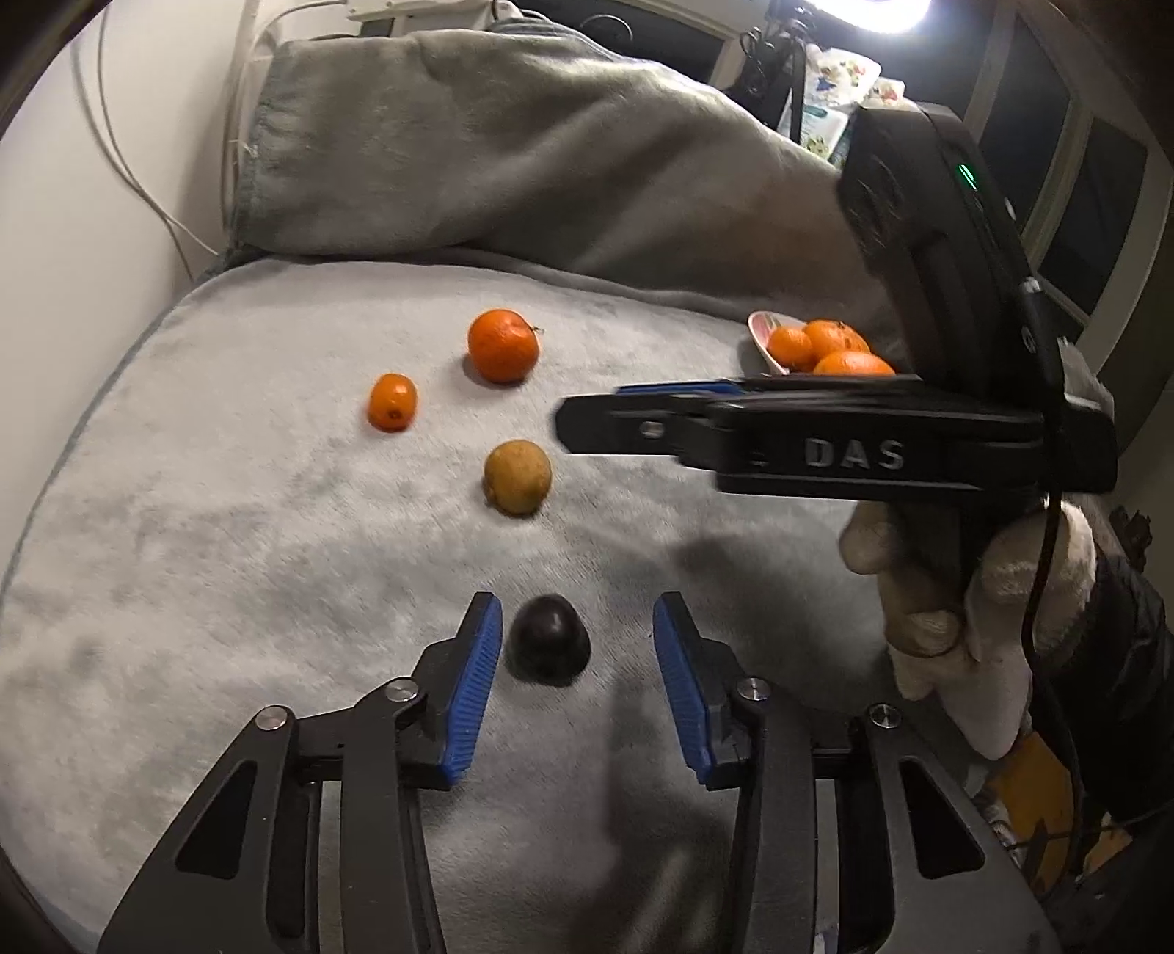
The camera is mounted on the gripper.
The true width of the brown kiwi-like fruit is 28mm.
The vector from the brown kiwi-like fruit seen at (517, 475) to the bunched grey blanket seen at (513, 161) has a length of 253mm.
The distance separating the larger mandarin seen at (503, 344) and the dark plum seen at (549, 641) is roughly 153mm.
